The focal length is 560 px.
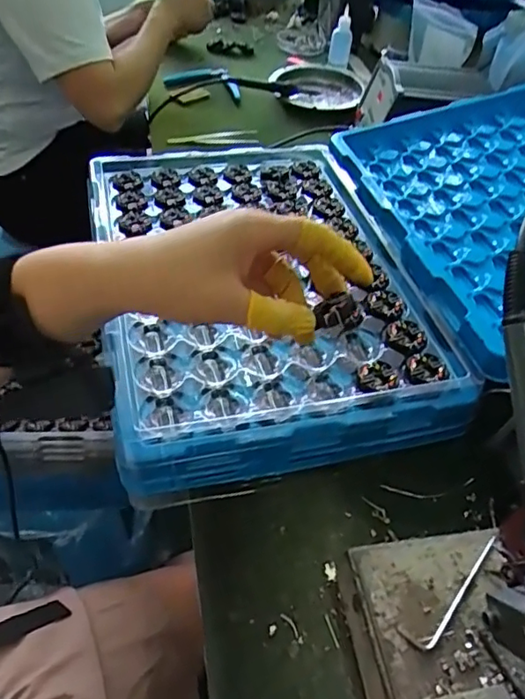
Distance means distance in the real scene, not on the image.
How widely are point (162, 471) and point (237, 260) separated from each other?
6.20 inches

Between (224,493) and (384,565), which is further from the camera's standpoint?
(224,493)

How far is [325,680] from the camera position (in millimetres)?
337

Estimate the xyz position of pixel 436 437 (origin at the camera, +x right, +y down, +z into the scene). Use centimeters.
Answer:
(13.5, 6.9, 43.6)

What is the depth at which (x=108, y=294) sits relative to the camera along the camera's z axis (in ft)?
1.020

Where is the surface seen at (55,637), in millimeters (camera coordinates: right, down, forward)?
(-190, 266, 517)

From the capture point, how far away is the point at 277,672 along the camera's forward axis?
1.109ft

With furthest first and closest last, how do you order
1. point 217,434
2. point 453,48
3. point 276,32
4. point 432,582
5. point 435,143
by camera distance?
point 276,32
point 453,48
point 435,143
point 217,434
point 432,582

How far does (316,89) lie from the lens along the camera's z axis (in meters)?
0.900

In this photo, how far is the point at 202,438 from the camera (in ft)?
1.237

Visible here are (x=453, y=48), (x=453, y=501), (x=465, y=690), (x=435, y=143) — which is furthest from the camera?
(x=453, y=48)

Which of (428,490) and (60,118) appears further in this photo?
(60,118)

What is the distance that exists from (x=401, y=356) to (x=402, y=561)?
0.525ft

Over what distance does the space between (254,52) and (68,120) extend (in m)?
0.359

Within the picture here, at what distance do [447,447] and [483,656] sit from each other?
173 mm

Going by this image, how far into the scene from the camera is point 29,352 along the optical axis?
32.9 cm

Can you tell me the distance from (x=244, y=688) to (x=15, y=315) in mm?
253

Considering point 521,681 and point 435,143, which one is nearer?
point 521,681

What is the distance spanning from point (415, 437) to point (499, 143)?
0.385 metres

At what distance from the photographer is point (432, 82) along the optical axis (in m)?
0.772

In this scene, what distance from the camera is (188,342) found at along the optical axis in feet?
1.441

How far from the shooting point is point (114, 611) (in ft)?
1.845

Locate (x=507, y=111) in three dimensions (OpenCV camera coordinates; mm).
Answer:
(287, -279, 656)
